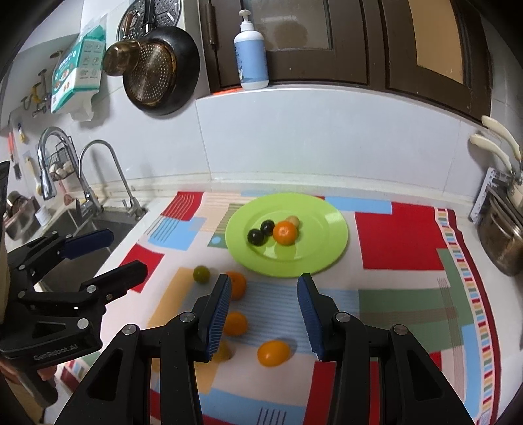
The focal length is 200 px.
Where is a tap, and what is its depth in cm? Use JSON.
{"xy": [135, 210], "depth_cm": 47.1}
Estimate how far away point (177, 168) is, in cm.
47.8
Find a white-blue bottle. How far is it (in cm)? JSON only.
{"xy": [257, 59], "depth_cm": 28.6}
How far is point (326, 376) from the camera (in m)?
0.174
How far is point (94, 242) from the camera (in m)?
0.134
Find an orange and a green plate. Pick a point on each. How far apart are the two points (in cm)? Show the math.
Orange: pixel (284, 232), depth: about 32.0 cm
Green plate: pixel (322, 241), depth: about 33.2 cm
Offset in the image plane: about 6.9 cm
Depth offset = 33.2 - 32.0 = 1.2 cm
Distance = sqrt(offset in the image plane^2 + depth offset^2) = sqrt(6.9^2 + 1.2^2) = 7.0 cm
